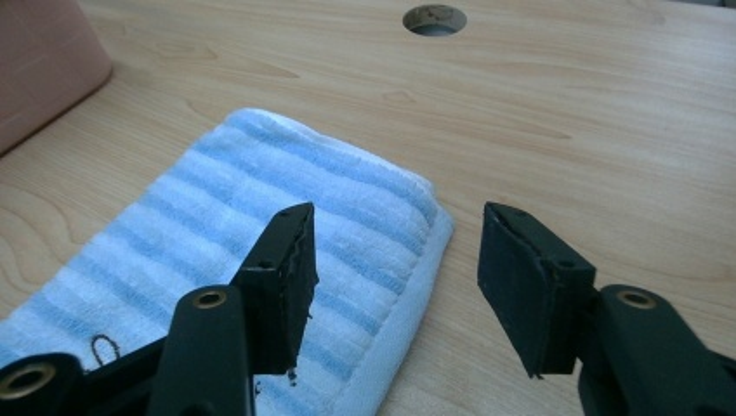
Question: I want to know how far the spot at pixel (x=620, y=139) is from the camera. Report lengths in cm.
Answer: 20.5

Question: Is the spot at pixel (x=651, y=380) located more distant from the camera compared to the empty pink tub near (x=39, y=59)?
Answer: No.

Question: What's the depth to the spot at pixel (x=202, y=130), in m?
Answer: 0.231

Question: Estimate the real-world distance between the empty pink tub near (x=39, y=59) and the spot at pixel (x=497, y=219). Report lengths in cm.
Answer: 27.8

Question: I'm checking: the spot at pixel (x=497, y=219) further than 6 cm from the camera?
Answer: Yes.

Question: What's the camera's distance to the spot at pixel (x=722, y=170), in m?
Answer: 0.188

